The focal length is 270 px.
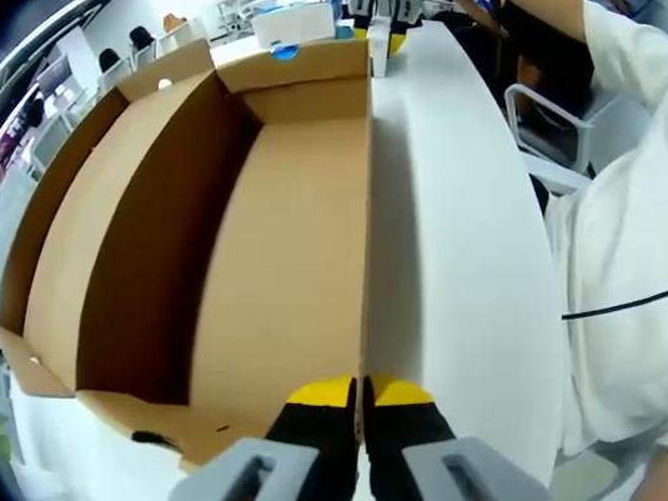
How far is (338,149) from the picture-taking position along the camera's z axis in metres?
0.232

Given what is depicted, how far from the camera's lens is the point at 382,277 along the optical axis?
0.177 m

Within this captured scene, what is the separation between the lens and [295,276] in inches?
7.19

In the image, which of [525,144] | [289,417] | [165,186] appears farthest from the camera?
[525,144]

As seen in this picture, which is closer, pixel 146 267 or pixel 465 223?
pixel 146 267

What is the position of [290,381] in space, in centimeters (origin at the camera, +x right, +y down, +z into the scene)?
(-2.9, 8.3, 15.1)

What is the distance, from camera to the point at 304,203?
20.9 cm

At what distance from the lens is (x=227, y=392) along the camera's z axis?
0.152 metres

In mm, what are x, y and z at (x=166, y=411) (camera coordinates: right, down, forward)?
(-109, 99, 118)

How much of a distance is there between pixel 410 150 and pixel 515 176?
10.6 centimetres

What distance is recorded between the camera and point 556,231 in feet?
0.753

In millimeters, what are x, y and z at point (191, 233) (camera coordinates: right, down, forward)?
(-119, -16, 197)

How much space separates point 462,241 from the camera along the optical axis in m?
0.180

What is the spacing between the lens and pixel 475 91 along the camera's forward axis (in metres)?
0.268

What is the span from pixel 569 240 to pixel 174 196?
38.6 centimetres

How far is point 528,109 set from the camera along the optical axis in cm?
67.0

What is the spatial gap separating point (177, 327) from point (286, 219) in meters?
0.123

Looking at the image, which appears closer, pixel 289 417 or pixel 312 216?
pixel 289 417

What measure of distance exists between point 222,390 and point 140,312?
7.8cm

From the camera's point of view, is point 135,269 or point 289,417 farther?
point 135,269

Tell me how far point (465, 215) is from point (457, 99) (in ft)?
0.599

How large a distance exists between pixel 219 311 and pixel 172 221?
78mm

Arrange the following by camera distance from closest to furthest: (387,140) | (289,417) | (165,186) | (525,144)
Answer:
(289,417) → (165,186) → (387,140) → (525,144)
